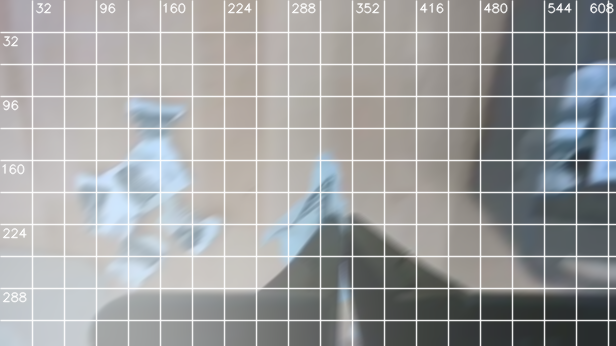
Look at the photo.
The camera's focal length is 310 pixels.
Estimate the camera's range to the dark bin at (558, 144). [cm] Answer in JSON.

{"value_cm": 20.3}

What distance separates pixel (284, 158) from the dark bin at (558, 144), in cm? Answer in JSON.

{"value_cm": 18.3}

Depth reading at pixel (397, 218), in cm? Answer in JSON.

{"value_cm": 22.7}

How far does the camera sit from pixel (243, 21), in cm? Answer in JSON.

{"value_cm": 20.2}

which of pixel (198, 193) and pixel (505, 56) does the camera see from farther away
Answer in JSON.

{"value": "pixel (198, 193)"}

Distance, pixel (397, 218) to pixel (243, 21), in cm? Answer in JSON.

{"value_cm": 17.2}

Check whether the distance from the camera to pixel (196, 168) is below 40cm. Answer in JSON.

{"value": true}

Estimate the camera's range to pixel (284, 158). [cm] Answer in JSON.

{"value_cm": 22.2}

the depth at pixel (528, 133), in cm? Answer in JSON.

{"value_cm": 20.4}

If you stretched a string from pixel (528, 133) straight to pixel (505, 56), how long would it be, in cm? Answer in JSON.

{"value_cm": 5.3}

